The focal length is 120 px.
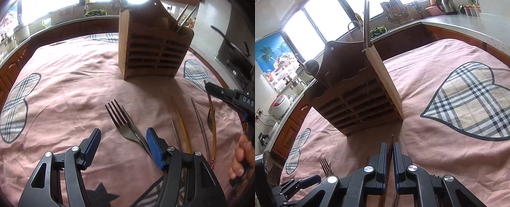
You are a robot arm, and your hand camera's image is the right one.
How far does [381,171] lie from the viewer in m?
0.074

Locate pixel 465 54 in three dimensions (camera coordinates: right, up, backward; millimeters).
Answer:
(228, 146, -253)

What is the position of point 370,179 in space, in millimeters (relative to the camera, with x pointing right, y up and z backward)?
(-9, -52, -70)

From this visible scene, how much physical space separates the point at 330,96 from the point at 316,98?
32mm

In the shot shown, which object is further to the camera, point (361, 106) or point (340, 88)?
point (361, 106)

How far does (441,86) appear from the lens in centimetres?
22.0

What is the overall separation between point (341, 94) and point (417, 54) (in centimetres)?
33.9

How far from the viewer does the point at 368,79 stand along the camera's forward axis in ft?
0.534

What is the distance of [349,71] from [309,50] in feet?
7.792

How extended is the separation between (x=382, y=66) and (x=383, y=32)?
126.1cm

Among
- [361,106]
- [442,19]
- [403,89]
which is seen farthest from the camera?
[442,19]

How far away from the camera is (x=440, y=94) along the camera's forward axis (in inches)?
8.11

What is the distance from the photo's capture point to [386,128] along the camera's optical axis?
0.215m

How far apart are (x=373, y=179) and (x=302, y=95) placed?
139.0cm

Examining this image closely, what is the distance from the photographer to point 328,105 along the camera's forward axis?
19.7 cm

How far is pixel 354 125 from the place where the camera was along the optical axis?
0.748 ft

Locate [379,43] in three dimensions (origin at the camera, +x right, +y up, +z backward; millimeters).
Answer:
(-44, 623, -1125)

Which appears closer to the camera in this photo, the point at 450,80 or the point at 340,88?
the point at 340,88

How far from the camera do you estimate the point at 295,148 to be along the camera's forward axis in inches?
14.04

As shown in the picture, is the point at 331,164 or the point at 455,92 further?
the point at 331,164

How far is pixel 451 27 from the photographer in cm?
41.7

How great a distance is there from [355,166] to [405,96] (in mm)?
176

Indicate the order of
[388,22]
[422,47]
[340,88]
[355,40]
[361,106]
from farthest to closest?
[355,40], [388,22], [422,47], [361,106], [340,88]
